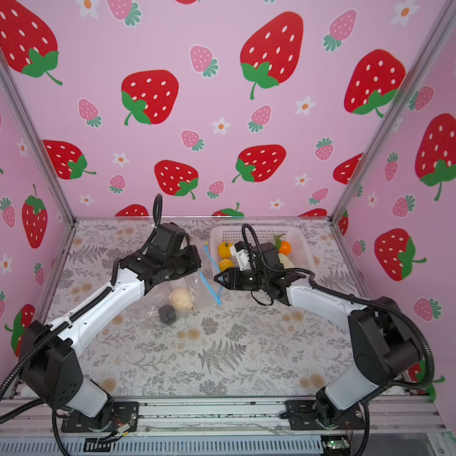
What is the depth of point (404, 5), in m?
0.714
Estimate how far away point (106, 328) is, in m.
0.922
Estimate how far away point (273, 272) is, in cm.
72.3
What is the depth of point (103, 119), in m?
0.940
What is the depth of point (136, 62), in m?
0.809
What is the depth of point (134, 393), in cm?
79.7
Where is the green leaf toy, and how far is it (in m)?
(279, 243), 1.067 m
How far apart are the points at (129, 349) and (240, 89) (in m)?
0.888
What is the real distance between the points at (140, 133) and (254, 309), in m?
0.736
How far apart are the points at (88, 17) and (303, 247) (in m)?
0.959
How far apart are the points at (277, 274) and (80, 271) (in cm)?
73.1
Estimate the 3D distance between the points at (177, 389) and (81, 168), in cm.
86.4
